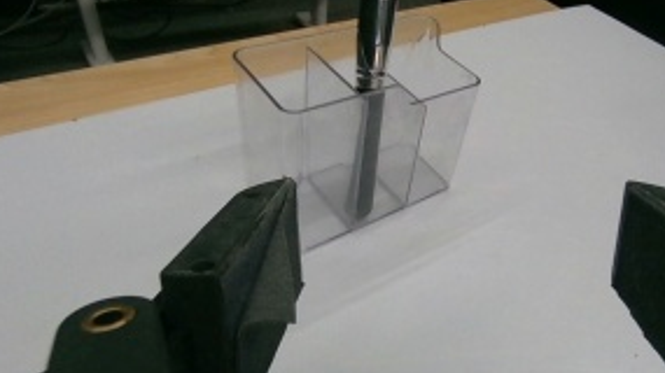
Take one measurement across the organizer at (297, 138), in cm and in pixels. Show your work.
True span ≈ 13.1 cm
Edge pixels: (245, 154), (469, 108)
Apparent span = √((469 − 245)² + (154 − 108)²) = 229 px
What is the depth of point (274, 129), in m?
0.24
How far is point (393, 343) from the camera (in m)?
0.26
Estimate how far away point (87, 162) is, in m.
0.32
